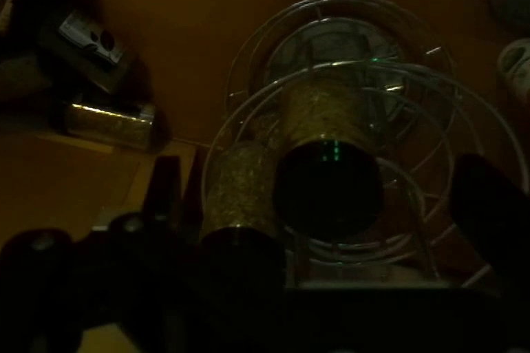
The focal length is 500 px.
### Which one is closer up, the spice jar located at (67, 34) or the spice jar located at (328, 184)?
The spice jar located at (328, 184)

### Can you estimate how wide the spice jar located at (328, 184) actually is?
3.7 cm

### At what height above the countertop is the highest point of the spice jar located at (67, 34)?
4.3 cm

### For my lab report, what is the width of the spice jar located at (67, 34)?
4.1 cm

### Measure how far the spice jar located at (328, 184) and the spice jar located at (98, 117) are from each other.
28.5 cm

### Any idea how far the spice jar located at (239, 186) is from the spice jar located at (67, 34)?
21.1 cm

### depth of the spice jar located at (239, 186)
26.4 cm

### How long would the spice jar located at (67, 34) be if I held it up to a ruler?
7.5 cm

